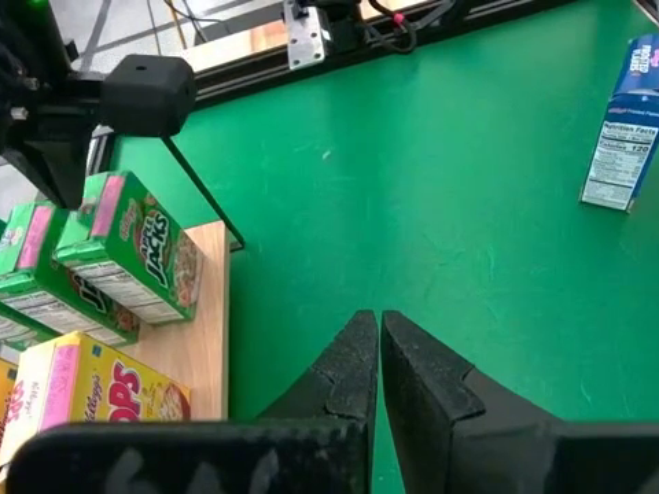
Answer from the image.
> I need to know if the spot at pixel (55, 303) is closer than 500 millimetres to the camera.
Yep.
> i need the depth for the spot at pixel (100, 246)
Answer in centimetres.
About 29.7 centimetres.
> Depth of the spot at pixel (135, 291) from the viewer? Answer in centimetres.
About 34.0 centimetres.
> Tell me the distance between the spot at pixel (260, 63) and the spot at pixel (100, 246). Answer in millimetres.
About 445 millimetres.
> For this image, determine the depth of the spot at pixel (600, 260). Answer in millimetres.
About 375 millimetres.
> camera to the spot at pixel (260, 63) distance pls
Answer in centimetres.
About 65.0 centimetres.
